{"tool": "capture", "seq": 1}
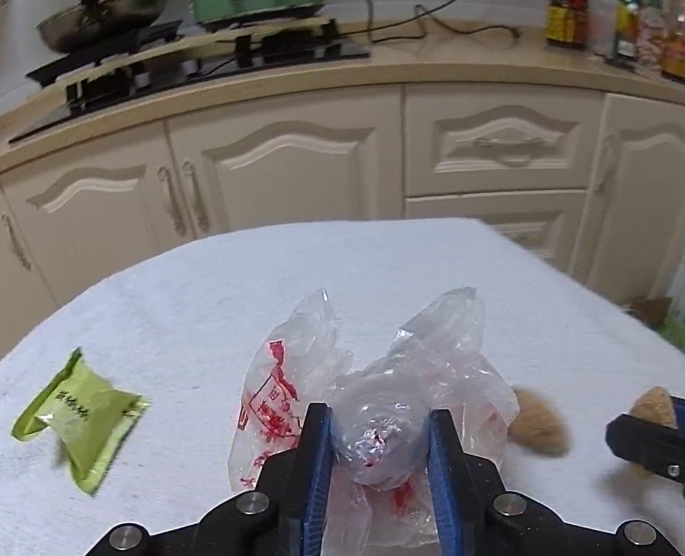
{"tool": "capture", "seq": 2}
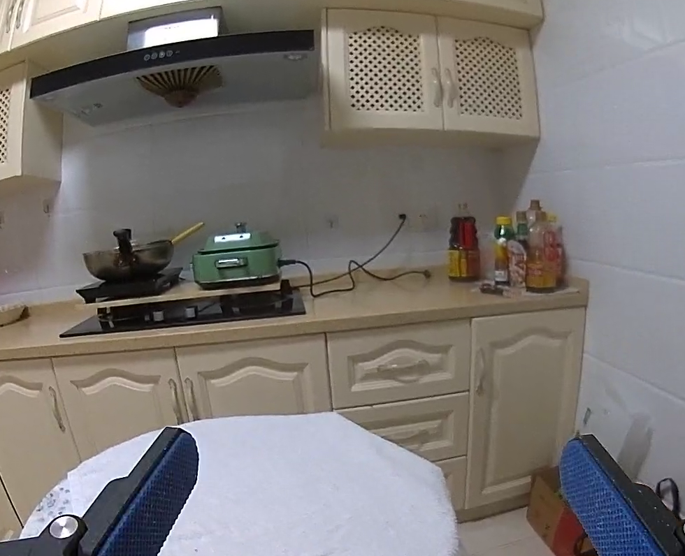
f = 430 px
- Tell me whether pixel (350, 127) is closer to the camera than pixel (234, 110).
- yes
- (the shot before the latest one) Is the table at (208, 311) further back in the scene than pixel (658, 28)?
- no
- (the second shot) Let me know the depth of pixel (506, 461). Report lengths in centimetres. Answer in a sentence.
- Seen from the camera, pixel (506, 461) lies at a depth of 117.9cm.
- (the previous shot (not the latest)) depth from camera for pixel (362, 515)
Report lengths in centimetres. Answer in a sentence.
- From where the picture was taken, pixel (362, 515) is about 12.2cm away.
